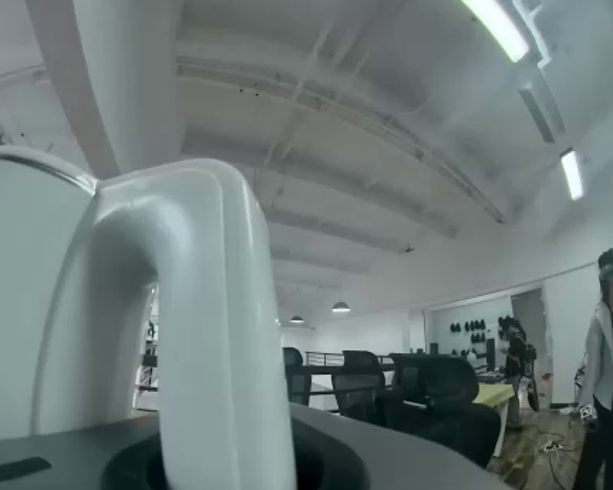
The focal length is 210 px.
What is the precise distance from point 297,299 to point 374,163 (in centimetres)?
482.2

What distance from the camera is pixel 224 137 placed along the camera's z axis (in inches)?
103.29

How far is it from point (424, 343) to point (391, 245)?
2.580m

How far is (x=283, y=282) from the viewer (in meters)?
6.264

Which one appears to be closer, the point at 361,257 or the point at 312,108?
the point at 312,108

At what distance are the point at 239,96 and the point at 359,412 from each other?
316.9 cm

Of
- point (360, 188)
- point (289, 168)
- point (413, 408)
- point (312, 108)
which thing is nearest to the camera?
point (413, 408)

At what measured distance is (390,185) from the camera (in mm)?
3617

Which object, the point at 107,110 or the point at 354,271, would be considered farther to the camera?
the point at 354,271

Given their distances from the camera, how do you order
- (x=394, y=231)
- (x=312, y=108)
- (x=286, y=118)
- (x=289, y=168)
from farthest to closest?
(x=394, y=231)
(x=289, y=168)
(x=286, y=118)
(x=312, y=108)

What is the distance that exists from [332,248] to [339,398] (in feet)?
14.551

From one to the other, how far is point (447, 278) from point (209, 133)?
5.487 metres

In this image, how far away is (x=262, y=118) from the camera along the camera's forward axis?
2.464m

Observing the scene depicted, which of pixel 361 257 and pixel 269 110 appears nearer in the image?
pixel 269 110

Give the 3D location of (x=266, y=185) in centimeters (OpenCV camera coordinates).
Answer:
(-63.1, -99.5, 355.3)

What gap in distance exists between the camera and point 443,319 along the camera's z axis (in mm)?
5282

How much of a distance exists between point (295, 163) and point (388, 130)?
4.422ft

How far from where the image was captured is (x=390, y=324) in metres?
5.407

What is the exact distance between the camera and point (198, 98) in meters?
2.066

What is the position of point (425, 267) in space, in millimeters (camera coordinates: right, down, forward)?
(2993, 454, 5283)

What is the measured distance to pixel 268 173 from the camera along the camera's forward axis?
10.761 feet

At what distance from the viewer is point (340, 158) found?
3107 mm

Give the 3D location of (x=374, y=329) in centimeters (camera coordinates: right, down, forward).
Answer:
(192.0, 219.6, 556.6)
